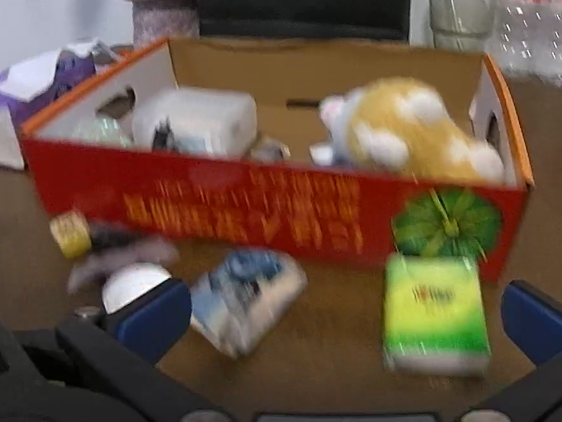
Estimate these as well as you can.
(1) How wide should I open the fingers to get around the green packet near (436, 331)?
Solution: That'd be about 5.0 cm.
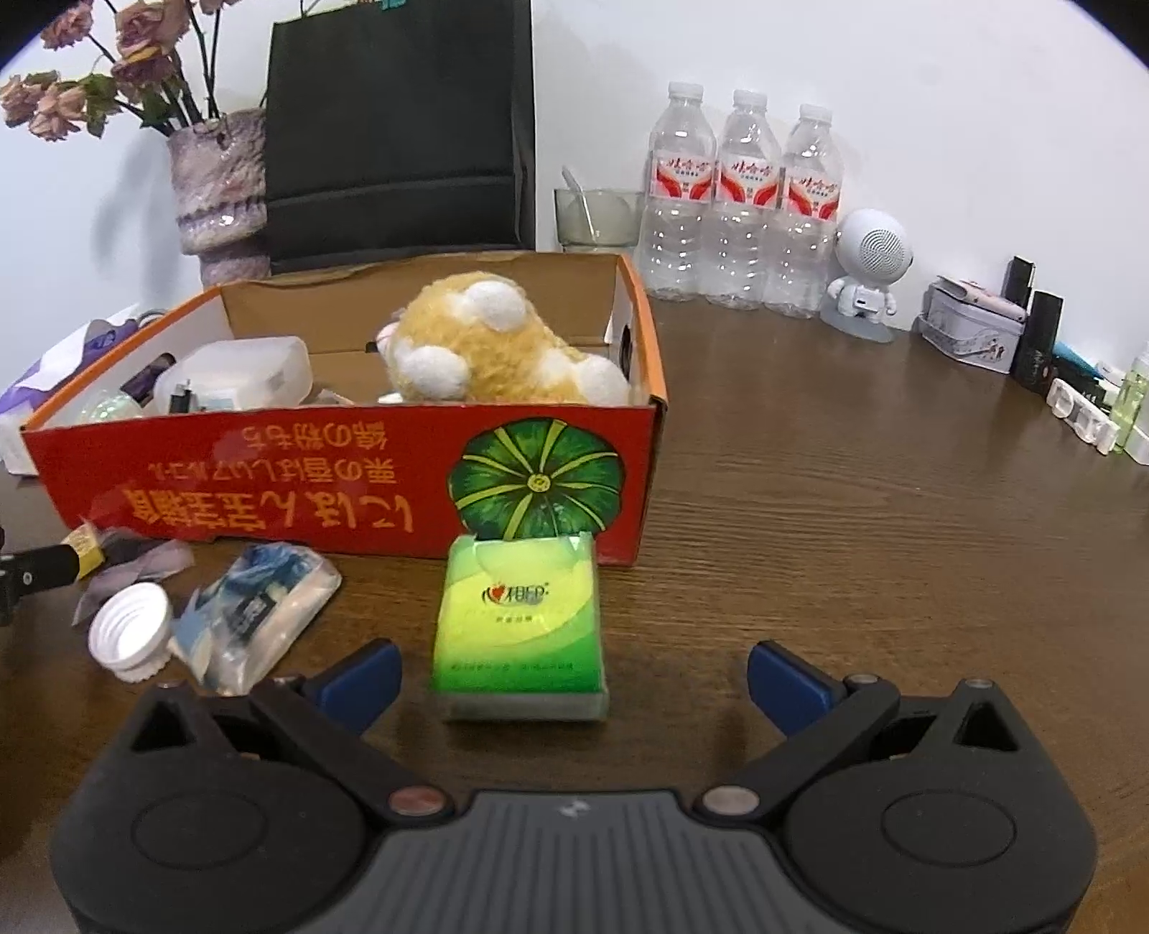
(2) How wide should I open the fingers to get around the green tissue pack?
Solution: That'd be about 4.9 cm.
